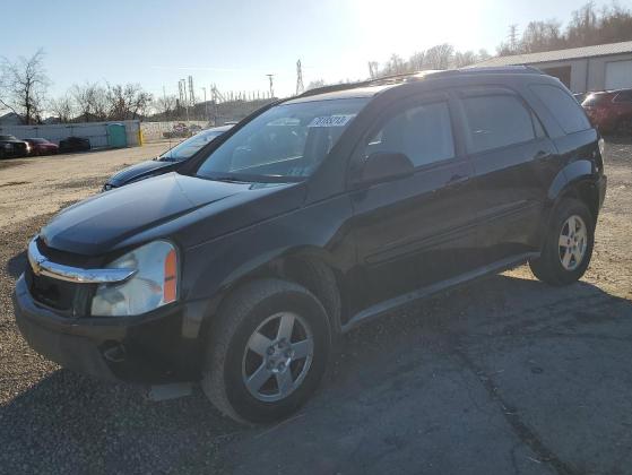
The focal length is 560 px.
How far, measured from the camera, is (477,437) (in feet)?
9.52

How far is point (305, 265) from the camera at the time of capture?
10.9 feet

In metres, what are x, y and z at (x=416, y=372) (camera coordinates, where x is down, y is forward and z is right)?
(0.87, 3.60, 0.64)

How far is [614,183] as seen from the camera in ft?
35.6

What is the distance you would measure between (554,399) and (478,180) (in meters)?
1.59

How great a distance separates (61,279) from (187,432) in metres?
1.06

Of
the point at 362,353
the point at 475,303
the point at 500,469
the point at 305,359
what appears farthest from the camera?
the point at 475,303

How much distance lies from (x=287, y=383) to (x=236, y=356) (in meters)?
0.41

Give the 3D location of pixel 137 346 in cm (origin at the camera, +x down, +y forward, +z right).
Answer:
(53, 269, -86)

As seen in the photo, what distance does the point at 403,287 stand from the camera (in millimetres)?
3678

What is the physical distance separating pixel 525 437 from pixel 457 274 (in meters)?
1.37

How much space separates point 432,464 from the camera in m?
2.71

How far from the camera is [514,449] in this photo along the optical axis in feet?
9.15

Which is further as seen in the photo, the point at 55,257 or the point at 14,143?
the point at 14,143

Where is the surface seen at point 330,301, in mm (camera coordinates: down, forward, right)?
(380, 3338, 87)

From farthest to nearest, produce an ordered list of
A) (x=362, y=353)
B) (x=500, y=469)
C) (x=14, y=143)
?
(x=14, y=143), (x=362, y=353), (x=500, y=469)

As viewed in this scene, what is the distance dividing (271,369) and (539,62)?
145 ft

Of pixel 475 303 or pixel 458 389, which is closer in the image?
pixel 458 389

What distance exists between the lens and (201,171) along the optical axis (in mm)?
4166

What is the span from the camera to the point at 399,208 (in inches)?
140

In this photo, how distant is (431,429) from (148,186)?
2431 mm

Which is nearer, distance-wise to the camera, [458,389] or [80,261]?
[80,261]

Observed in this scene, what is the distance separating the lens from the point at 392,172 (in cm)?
340
